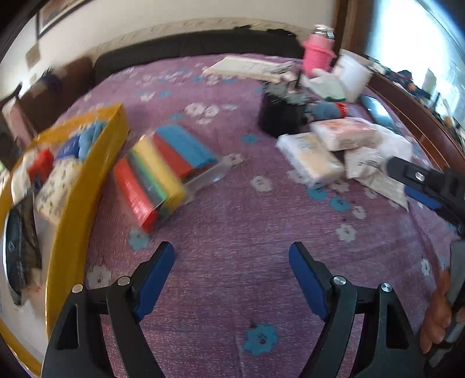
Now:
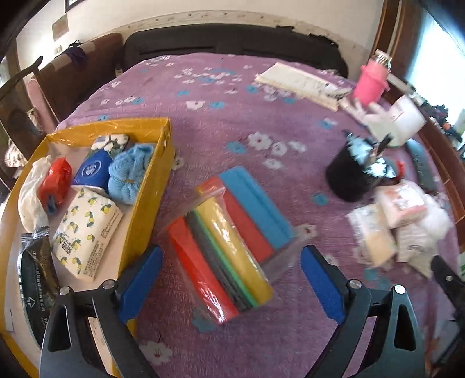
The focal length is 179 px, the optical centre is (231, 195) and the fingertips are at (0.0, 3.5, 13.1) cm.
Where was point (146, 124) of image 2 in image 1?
[107, 111]
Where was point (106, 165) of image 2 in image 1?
[78, 140]
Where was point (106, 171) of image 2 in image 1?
[78, 144]
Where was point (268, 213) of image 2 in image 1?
[188, 144]
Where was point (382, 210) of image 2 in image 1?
[317, 136]
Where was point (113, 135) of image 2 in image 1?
[83, 124]
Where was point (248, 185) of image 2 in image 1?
[174, 131]
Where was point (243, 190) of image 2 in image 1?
[170, 133]
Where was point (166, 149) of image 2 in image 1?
[119, 123]
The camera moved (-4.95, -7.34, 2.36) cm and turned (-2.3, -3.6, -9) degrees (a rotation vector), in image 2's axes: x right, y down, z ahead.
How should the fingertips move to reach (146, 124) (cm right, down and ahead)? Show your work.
Match in image 1: (107, 111)
Lens distortion: too large to triangulate
Depth by eye ≈ 16.3 cm
Right of the camera ≈ -9.0 cm
Down from the camera ≈ -7.5 cm
Offset = (right, down, depth) - fingertips = (-9.0, -7.5, 16.3) - (0.0, 3.5, 13.1) = (-9.0, -11.0, 3.2) cm
Between the fingers? no
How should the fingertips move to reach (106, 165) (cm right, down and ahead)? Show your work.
Match in image 1: (78, 140)
Lens distortion: too large to triangulate
Depth by eye ≈ 14.2 cm
Right of the camera ≈ -12.3 cm
Down from the camera ≈ -3.0 cm
Offset = (right, down, depth) - fingertips = (-12.3, -3.0, 14.2) - (0.0, 3.5, 13.1) = (-12.3, -6.5, 1.1) cm
Between the fingers? no
